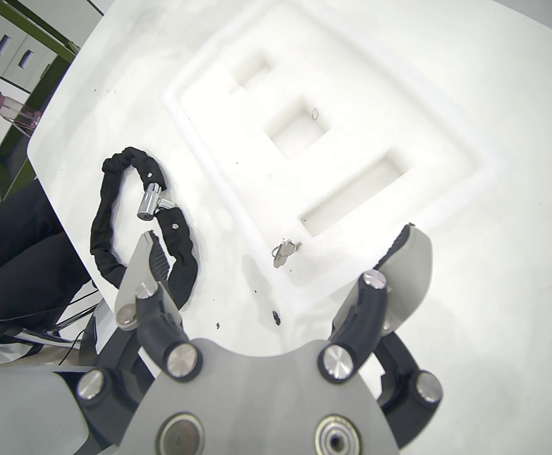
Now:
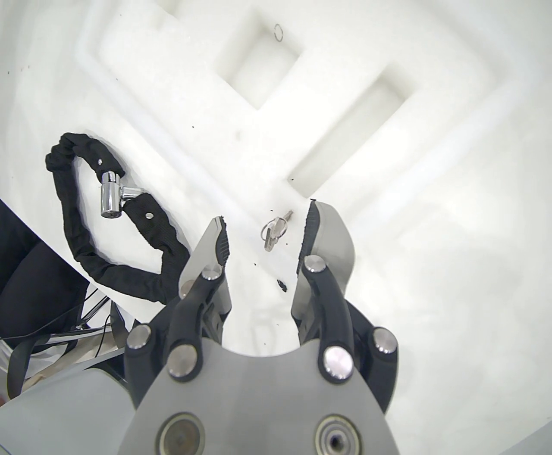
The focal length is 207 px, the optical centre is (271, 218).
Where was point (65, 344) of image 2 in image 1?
[31, 345]
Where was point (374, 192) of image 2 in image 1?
[371, 239]
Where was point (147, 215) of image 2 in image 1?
[173, 225]
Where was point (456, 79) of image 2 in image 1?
[442, 165]
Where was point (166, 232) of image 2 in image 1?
[185, 243]
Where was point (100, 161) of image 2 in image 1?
[150, 174]
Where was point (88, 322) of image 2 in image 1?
[60, 330]
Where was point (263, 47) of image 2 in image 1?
[302, 121]
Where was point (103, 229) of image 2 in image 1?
[126, 231]
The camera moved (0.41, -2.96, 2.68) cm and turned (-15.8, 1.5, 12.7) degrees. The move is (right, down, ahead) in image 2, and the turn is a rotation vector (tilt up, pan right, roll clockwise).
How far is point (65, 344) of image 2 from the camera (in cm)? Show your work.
Same point in image 1: (31, 345)
Lens distortion: too large to triangulate
Depth by eye ≈ 60.4 cm
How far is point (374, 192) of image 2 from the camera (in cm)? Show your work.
Same point in image 1: (371, 239)
Lens distortion: small
Without the rotation = (371, 239) rotated by (15.8, -1.5, -12.7) degrees = (363, 160)
Disparity in y = 160 - 192 = -32 px
Pixels from centre = 160 - 218 = -58 px
Depth = (focal length · move down - pixels from centre · move ahead) / disparity = (207 · (-2.96) - (-58) · 2.68) / (-32) = (-612.72 - (-155.44)) / (-32) = -457.28 / (-32) = 14.3 cm
